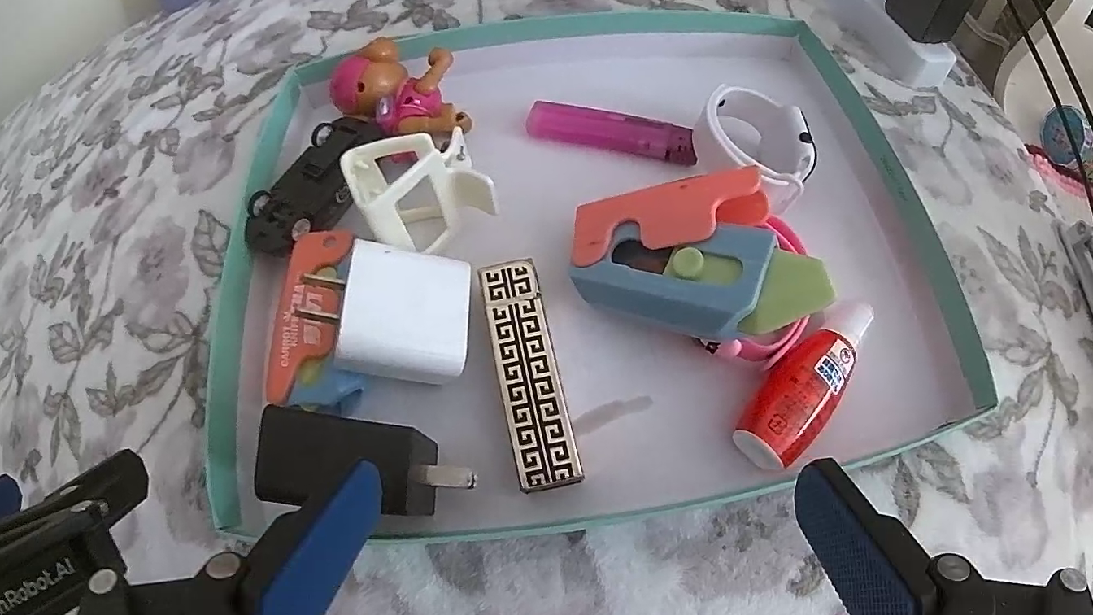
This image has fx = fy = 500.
1. If the toy doll at (x=388, y=86) were slid straight toward the coral-blue toy at (x=681, y=253), would it move left or right across the image? Answer in JSON.
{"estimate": "right"}
2. To slide the toy doll at (x=388, y=86) horizontally in the image until it touches the red glue bottle at (x=799, y=391), which way does the toy doll at (x=388, y=86) move, right or left? Answer in JSON.
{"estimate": "right"}
3. If I'm facing the camera, should I look to my left or right of the coral-blue toy at (x=681, y=253) to find the black toy car at (x=298, y=196)? Answer in JSON.
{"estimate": "right"}
4. To line the patterned lighter at (x=530, y=375) up horizontally with the red glue bottle at (x=799, y=391) in the image, which way should it slide, right or left? Answer in JSON.
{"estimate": "right"}
